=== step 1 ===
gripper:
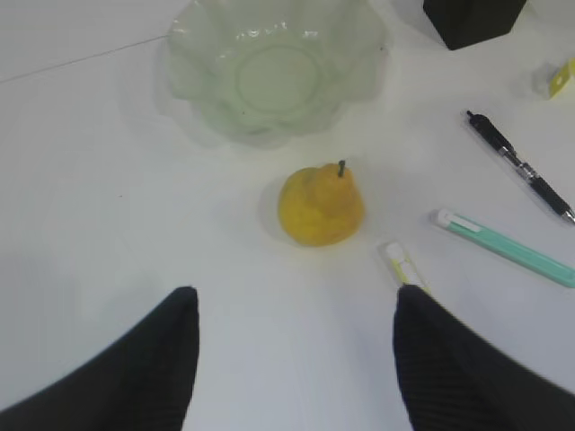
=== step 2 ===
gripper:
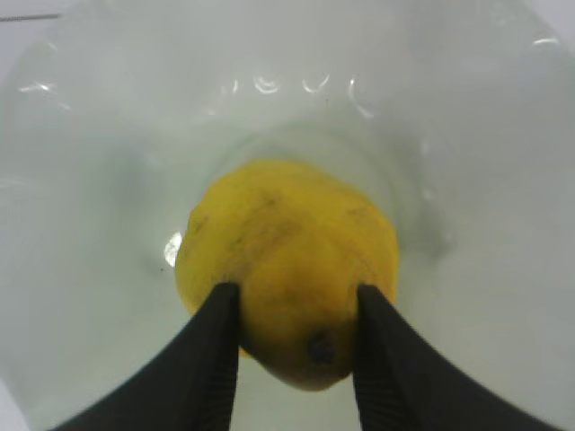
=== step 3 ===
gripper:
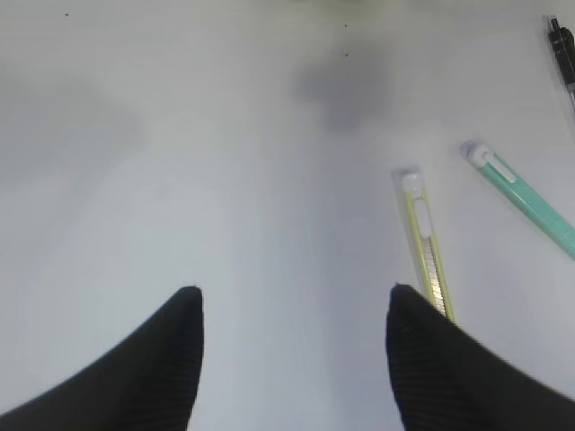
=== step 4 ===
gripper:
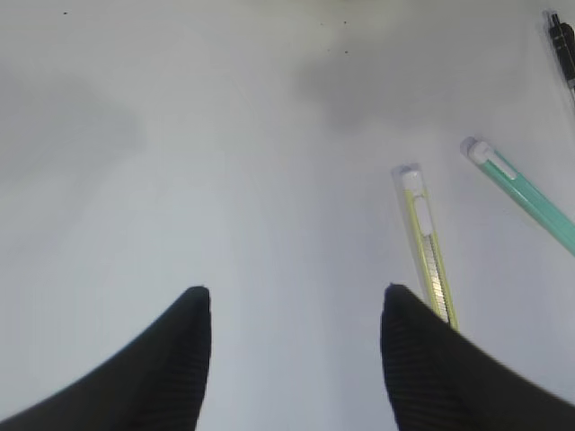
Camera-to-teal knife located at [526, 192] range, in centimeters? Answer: approx. 33.3 cm
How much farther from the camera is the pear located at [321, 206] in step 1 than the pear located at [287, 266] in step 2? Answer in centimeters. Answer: 24.5 cm
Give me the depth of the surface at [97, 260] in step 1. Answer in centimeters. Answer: approx. 41.9 cm
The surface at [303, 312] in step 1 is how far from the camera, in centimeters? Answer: approx. 38.6 cm
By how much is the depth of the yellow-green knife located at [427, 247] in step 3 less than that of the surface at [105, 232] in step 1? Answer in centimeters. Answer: 9.9 cm
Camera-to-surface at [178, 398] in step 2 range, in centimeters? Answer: approx. 7.0 cm
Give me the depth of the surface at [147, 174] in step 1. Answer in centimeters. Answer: approx. 45.3 cm
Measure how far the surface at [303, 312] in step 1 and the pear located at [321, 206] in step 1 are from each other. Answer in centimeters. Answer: approx. 9.9 cm
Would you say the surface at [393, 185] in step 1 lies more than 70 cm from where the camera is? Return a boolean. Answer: false
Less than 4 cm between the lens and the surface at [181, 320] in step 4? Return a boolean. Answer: false
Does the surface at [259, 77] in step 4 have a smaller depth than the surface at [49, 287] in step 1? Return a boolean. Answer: true
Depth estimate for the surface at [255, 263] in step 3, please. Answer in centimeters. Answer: approx. 32.1 cm
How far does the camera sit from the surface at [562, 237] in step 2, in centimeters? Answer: approx. 17.9 cm
